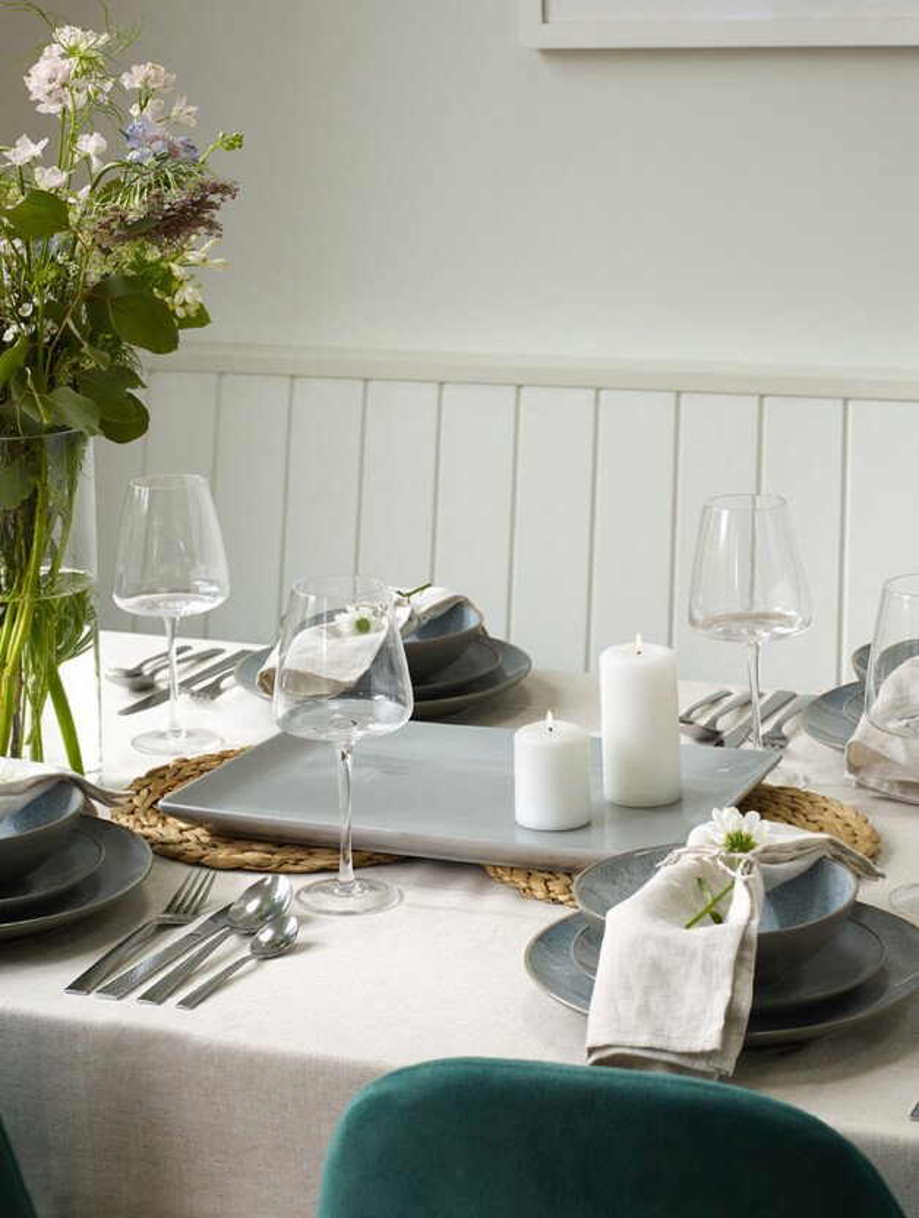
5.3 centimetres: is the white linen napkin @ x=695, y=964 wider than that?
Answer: Yes.
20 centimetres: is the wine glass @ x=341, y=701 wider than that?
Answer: No.
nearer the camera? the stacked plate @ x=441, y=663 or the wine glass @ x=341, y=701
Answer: The wine glass.
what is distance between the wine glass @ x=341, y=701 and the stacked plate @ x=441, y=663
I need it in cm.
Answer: Approximately 49.0 centimetres.
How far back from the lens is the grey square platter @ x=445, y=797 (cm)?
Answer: Approximately 184.5 centimetres.
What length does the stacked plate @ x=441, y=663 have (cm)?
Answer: Approximately 25.2 centimetres.
